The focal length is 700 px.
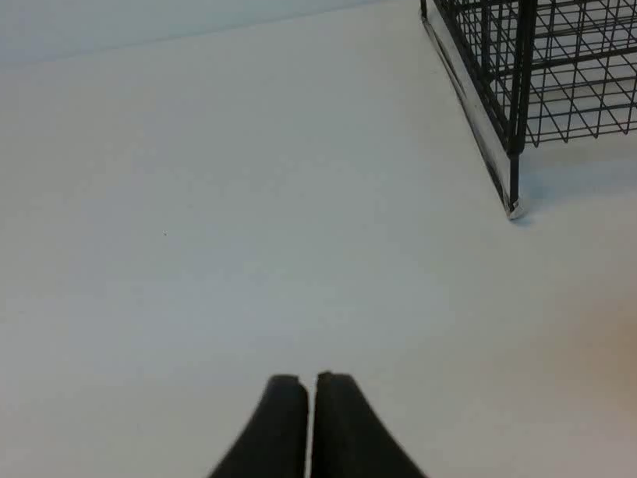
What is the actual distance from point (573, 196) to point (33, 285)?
30.1 centimetres

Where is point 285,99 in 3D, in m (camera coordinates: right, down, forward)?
(-0.023, -0.099, 0.501)

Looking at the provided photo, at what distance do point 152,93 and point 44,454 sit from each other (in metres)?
0.308

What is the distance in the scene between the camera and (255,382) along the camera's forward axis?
0.321 metres

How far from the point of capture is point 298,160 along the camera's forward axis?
0.445 meters

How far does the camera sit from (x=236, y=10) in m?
0.595

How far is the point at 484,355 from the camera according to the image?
0.313m

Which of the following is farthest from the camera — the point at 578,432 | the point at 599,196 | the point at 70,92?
the point at 70,92

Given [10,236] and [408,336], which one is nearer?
[408,336]

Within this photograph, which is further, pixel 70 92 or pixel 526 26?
pixel 70 92

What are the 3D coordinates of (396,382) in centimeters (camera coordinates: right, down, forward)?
(3.4, 6.3, 30.8)

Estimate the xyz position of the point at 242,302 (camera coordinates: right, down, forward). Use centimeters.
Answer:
(-3.9, 3.3, 36.0)

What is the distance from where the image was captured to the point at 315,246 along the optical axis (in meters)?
0.382

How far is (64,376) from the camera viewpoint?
0.340 meters

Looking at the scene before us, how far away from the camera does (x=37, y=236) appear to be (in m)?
0.426

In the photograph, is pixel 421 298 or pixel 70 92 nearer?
pixel 421 298

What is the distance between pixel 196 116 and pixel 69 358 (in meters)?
0.216

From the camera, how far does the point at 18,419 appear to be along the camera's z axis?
0.325 metres

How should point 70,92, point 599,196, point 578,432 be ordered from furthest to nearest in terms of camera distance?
point 70,92 > point 599,196 > point 578,432

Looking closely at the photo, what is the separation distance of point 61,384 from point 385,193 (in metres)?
0.202

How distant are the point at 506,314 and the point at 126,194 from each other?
0.247 meters

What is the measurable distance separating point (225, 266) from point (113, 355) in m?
0.076

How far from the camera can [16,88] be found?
57.2 centimetres
